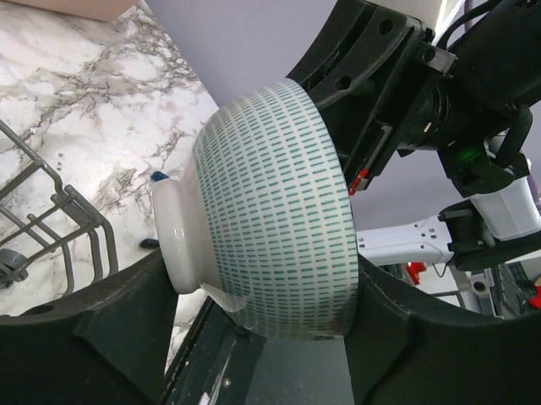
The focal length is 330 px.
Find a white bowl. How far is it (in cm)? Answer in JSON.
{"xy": [254, 224], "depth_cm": 10.0}
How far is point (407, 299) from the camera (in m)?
0.082
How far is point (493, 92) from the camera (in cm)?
21.0
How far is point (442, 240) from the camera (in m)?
0.474
